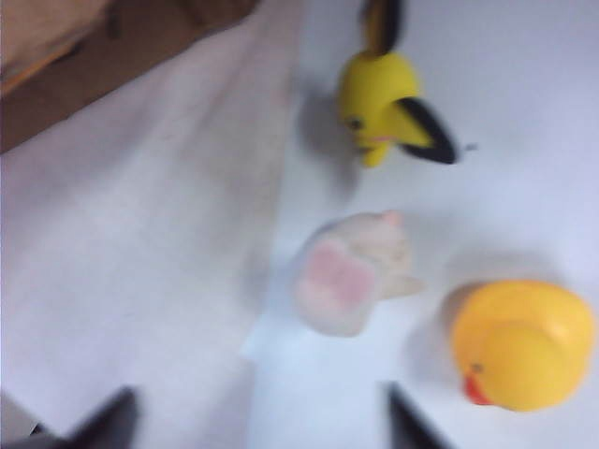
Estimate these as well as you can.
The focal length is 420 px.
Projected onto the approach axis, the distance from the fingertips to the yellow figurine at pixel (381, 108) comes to 82mm.
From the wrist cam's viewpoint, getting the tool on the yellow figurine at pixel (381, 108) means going up.
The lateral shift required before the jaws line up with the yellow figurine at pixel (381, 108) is 33mm to the right.
